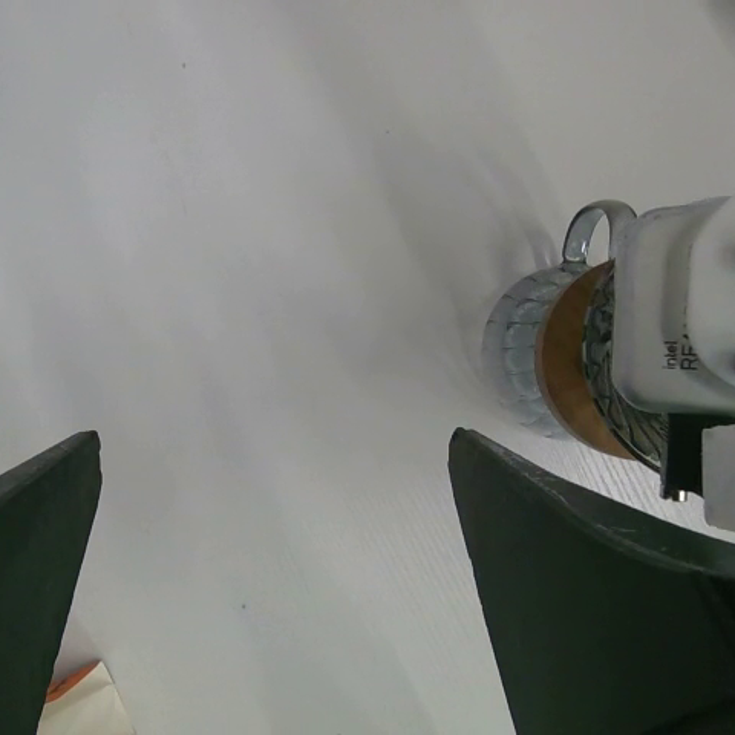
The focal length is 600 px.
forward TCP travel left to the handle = 23 cm.
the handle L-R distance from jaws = 19 cm right.
